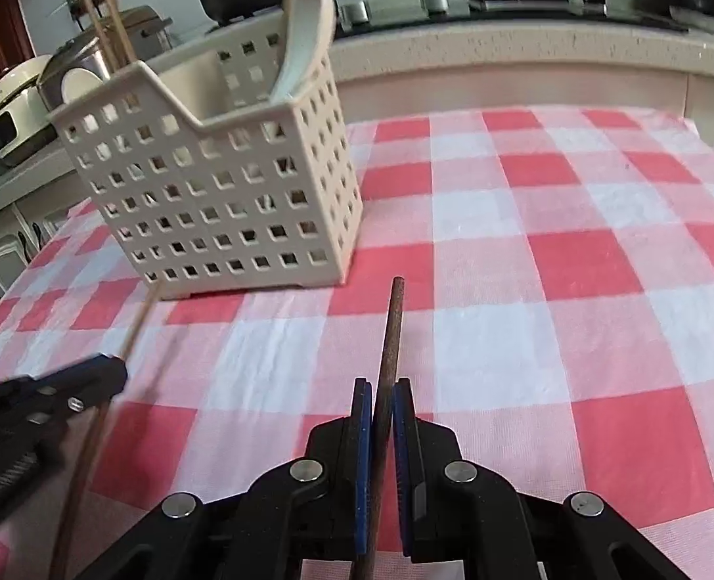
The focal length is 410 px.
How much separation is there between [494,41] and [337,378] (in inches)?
14.25

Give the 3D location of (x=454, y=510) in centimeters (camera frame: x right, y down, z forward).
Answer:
(1.8, 4.3, 6.9)

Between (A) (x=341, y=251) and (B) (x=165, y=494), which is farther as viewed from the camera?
(A) (x=341, y=251)

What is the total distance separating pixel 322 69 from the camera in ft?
0.621

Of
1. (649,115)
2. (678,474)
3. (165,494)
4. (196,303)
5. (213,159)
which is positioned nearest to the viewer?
(678,474)

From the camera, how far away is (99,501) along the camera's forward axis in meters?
0.151

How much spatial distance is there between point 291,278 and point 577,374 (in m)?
0.155

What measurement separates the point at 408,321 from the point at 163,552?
15.9cm

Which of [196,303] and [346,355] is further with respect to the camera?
[196,303]

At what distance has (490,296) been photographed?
0.643 feet

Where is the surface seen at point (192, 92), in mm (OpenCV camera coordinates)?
(-91, -107, 191)

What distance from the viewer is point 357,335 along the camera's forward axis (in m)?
0.198

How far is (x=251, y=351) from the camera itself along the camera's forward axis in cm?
20.5

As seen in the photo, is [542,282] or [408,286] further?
[408,286]

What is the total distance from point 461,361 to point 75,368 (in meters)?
0.175

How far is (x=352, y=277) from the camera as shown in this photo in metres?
0.231

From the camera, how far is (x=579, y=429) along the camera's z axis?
133mm

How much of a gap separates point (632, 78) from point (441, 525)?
0.490 meters

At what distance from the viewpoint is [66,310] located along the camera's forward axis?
0.292 meters

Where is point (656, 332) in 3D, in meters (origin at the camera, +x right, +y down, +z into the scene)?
(0.140, 0.020, 0.152)

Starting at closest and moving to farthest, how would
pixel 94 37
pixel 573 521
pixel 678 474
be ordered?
pixel 573 521 → pixel 678 474 → pixel 94 37

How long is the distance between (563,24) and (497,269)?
33.8cm

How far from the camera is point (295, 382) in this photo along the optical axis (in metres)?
0.184
